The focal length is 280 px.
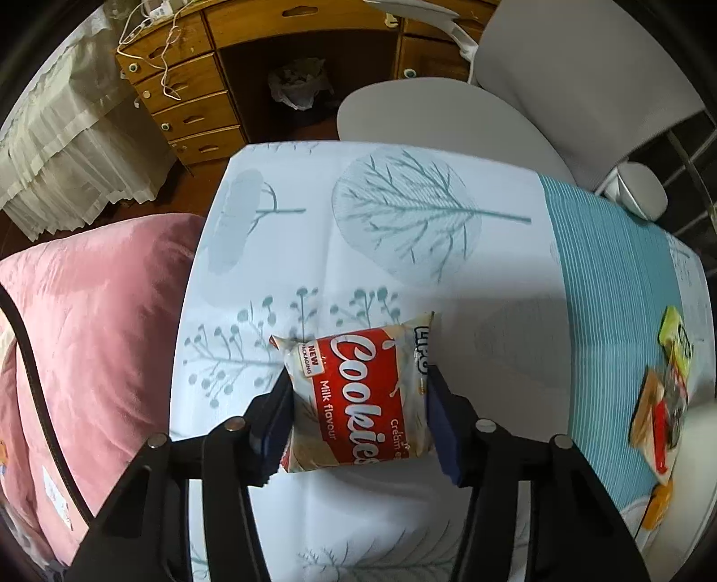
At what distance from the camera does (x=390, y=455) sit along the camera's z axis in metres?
0.10

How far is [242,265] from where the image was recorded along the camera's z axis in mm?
142

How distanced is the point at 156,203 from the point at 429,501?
1.30 m

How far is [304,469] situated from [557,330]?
0.15 metres

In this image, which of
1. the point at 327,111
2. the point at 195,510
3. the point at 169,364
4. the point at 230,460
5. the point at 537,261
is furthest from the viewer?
the point at 327,111

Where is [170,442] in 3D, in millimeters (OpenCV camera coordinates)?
(-59, 44, 65)

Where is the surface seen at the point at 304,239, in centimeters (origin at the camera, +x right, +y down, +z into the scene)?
(-2.9, -3.5, 14.6)

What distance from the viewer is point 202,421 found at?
0.12m

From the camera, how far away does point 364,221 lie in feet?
0.49

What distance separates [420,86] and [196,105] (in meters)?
0.69

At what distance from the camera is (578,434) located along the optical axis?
0.372ft

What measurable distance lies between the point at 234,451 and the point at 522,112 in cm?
75.0

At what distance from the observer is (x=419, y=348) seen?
0.11 metres

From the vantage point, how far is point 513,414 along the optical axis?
4.73 inches

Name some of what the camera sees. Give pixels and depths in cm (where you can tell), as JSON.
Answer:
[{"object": "grey chair", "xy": [448, 112], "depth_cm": 44.1}, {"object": "white tree-print tablecloth", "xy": [403, 215], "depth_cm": 15.0}, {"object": "pink cushion", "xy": [89, 322]}]

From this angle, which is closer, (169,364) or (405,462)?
(405,462)

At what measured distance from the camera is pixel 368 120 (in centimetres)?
43.7

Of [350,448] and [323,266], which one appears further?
[323,266]
